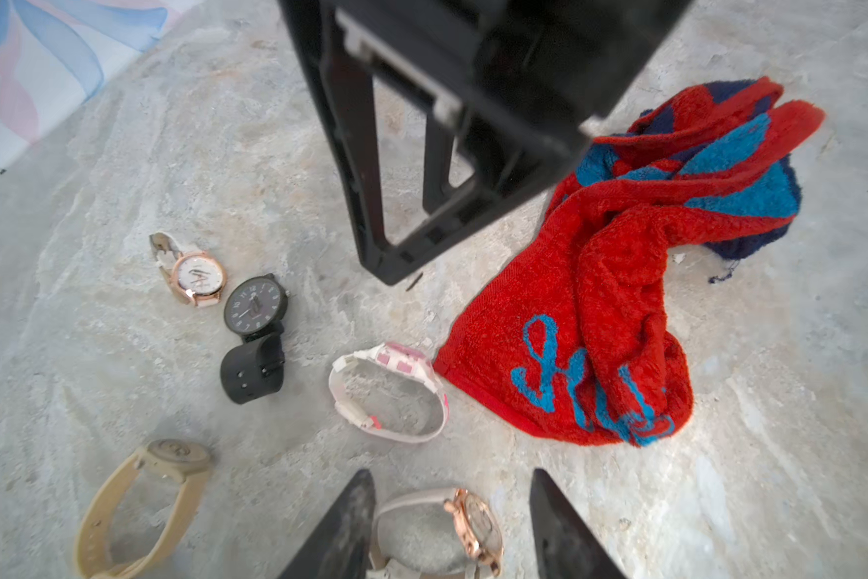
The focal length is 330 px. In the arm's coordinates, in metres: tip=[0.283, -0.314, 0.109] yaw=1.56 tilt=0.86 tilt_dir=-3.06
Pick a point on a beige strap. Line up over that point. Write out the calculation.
Beige strap: at (92, 554)
Spot straight below the gripper: (471, 460)
Gap right in the image ≈ -0.207 m
Gap up in the image ≈ -0.044 m
Image right, in the arm's axes = (cos(yaw), sin(yaw)) = (cos(1.56), sin(1.56)) = (0.011, 1.000)
Image up, in the arm's axes = (-sin(yaw), cos(yaw)) = (-1.000, 0.011)
Move = gap right × image right + gap up × image up = -0.207 × (0.011, 1.000) + (-0.044) × (-1.000, 0.011) = (0.042, -0.207) m
Target = tip + move = (0.283, -0.314) + (0.042, -0.207) = (0.325, -0.521) m
Length of the move = √(0.042² + (-0.207)²) = 0.211 m
Lined up before moving (within 0.02 m)? 0.211 ≥ 0.02, so no
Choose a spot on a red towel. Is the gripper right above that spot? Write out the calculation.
Red towel: at (562, 349)
Spot straight below the gripper: (471, 460)
Gap right in the image ≈ 0.055 m
Gap up in the image ≈ 0.056 m
Image right, in the arm's axes = (cos(yaw), sin(yaw)) = (cos(1.56), sin(1.56)) = (0.011, 1.000)
Image up, in the arm's axes = (-sin(yaw), cos(yaw)) = (-1.000, 0.011)
Move = gap right × image right + gap up × image up = 0.055 × (0.011, 1.000) + 0.056 × (-1.000, 0.011) = (-0.055, 0.056) m
Target = tip + move = (0.283, -0.314) + (-0.055, 0.056) = (0.228, -0.258) m
Length of the move = √((-0.055)² + 0.056²) = 0.078 m
Lined up (within 0.02 m)? 0.078 ≥ 0.02, so no
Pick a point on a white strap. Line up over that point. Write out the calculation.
White strap: at (405, 361)
Spot straight below the gripper: (471, 460)
Gap right in the image ≈ -0.037 m
Gap up in the image ≈ 0.050 m
Image right, in the arm's axes = (cos(yaw), sin(yaw)) = (cos(1.56), sin(1.56)) = (0.011, 1.000)
Image up, in the arm's axes = (-sin(yaw), cos(yaw)) = (-1.000, 0.011)
Move = gap right × image right + gap up × image up = -0.037 × (0.011, 1.000) + 0.050 × (-1.000, 0.011) = (-0.050, -0.036) m
Target = tip + move = (0.283, -0.314) + (-0.050, -0.036) = (0.233, -0.350) m
Length of the move = √((-0.050)² + (-0.036)²) = 0.062 m
Lined up before moving (within 0.02 m)? 0.062 ≥ 0.02, so no
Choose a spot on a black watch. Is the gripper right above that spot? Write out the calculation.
Black watch: at (257, 304)
Spot straight below the gripper: (471, 460)
Gap right in the image ≈ -0.139 m
Gap up in the image ≈ 0.089 m
Image right, in the arm's axes = (cos(yaw), sin(yaw)) = (cos(1.56), sin(1.56)) = (0.011, 1.000)
Image up, in the arm's axes = (-sin(yaw), cos(yaw)) = (-1.000, 0.011)
Move = gap right × image right + gap up × image up = -0.139 × (0.011, 1.000) + 0.089 × (-1.000, 0.011) = (-0.091, -0.138) m
Target = tip + move = (0.283, -0.314) + (-0.091, -0.138) = (0.192, -0.452) m
Length of the move = √((-0.091)² + (-0.138)²) = 0.165 m
Lined up (within 0.02 m)? 0.165 ≥ 0.02, so no
